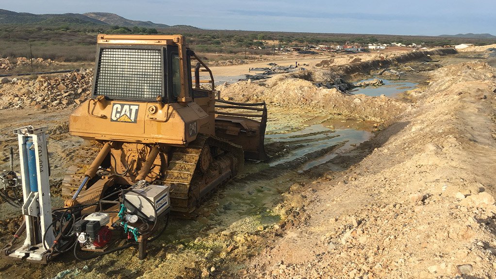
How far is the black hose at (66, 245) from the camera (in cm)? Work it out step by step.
Edges: (52, 248), (77, 241)
Actual size ≈ 34.0 cm
Size in the image = √((77 − 52)² + (248 − 241)²) = 26 px
Focal length ≈ 400 px
Distance = focal length × actual size ÷ size in the image = 400 × 34.0 ÷ 26 = 523.1 cm
